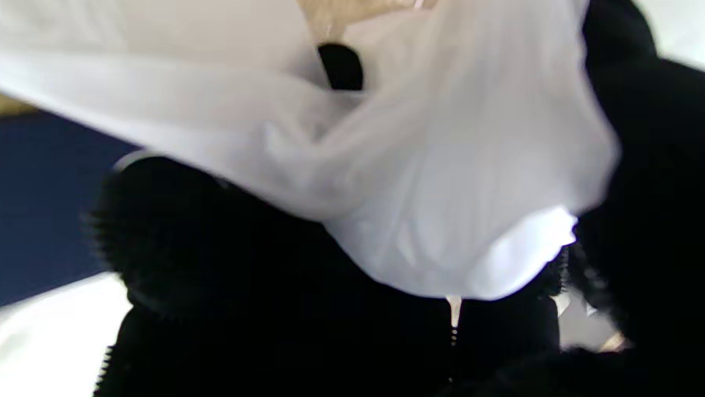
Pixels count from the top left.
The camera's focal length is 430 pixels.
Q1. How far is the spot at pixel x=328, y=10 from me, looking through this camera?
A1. Approx. 18.0 centimeters

